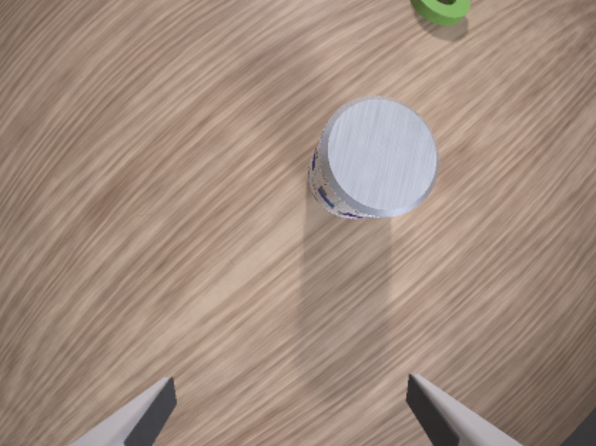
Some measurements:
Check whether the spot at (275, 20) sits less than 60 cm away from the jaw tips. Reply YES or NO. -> YES
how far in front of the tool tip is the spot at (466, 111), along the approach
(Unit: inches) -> 8.2 in
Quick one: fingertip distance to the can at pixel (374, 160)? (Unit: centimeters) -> 13.9 cm
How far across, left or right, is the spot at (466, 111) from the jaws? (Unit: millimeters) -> Right: 175 mm
